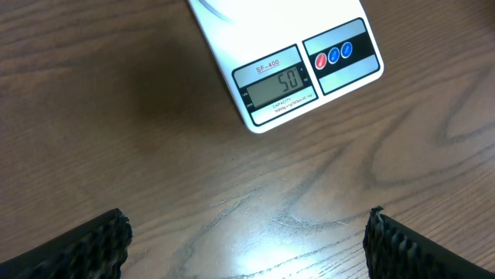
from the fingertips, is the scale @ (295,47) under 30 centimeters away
Yes

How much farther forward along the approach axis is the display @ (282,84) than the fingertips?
Around 15.9 centimeters

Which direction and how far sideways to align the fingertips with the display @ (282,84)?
Right 3.0 centimeters

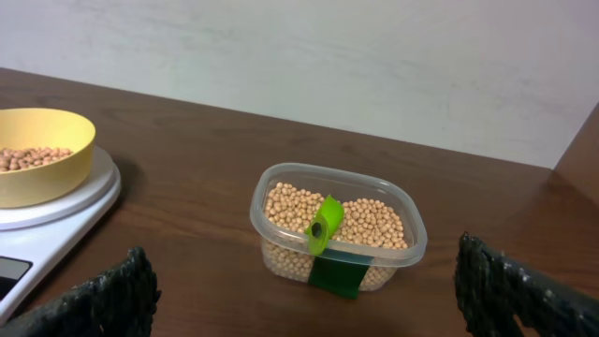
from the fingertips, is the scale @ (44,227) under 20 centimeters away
No

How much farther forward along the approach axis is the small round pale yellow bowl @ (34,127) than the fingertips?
Around 22.4 centimeters

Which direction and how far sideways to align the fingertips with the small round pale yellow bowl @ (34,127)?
Left 27.1 centimeters

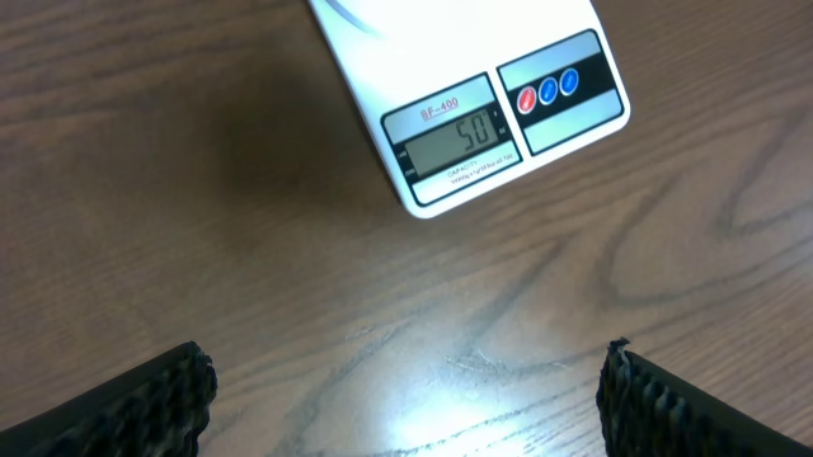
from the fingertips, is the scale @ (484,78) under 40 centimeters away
Yes

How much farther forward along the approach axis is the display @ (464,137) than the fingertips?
Around 16.0 centimeters

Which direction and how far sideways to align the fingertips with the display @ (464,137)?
Right 3.0 centimeters

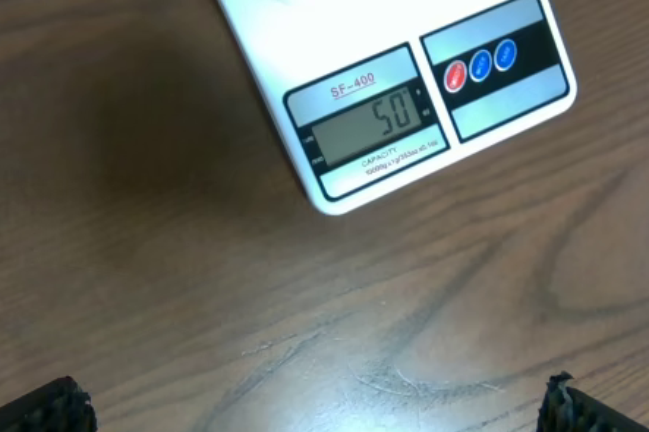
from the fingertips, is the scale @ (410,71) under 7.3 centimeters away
No

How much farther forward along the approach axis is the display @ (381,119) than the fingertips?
Around 16.0 centimeters

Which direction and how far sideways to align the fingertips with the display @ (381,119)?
Right 3.0 centimeters

